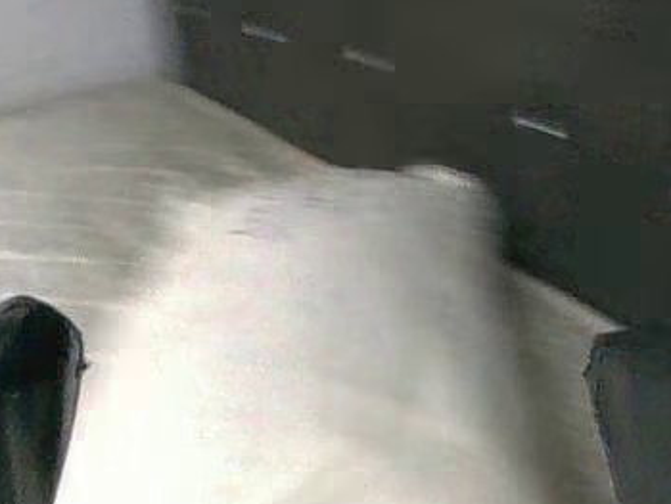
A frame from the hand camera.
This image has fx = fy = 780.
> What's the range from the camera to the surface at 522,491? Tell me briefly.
Maybe 40.9 cm.
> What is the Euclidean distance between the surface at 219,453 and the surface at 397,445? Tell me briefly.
9.7 cm or so.
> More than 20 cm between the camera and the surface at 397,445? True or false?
True
